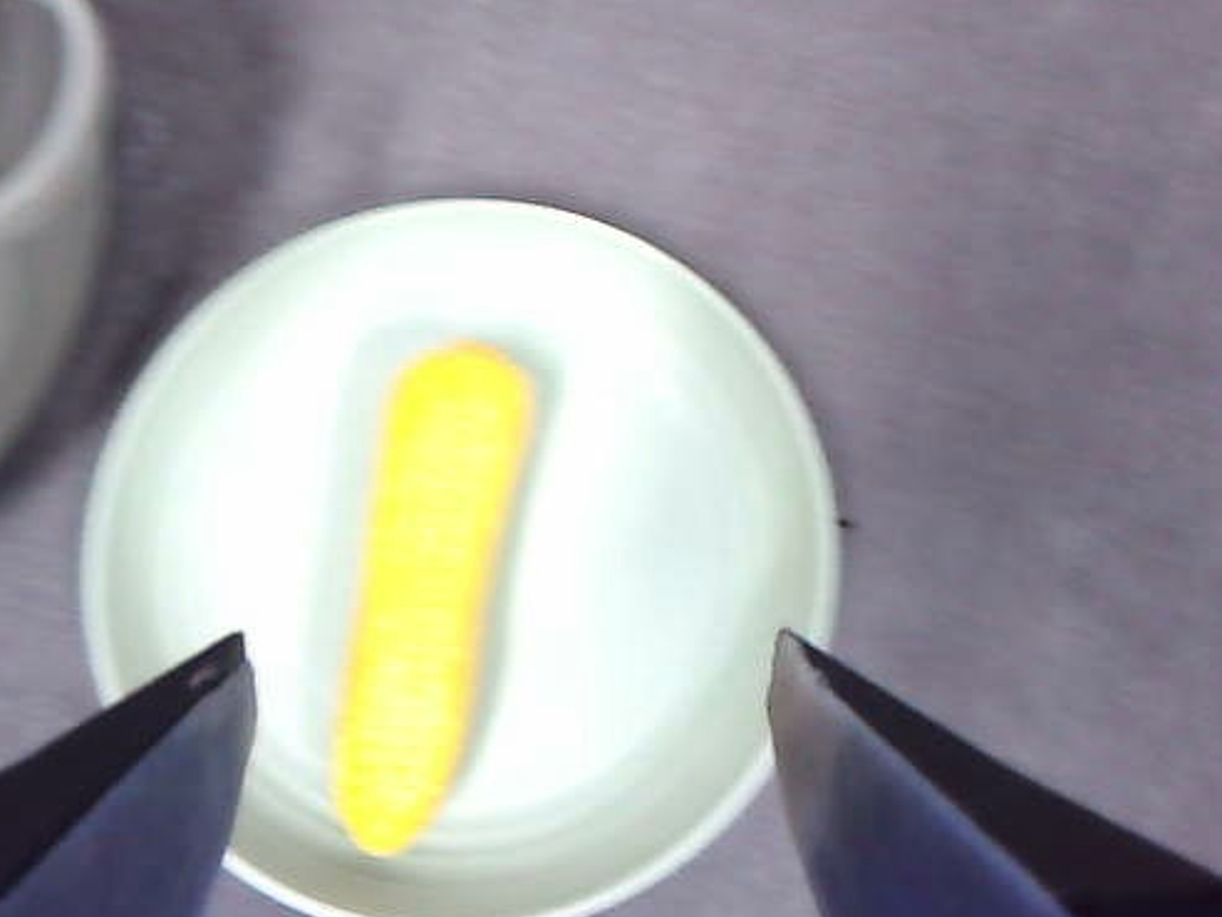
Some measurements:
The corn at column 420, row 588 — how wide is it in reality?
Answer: 1.3 in
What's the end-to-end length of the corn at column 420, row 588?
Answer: 5.3 in
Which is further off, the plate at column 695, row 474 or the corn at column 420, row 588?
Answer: the plate
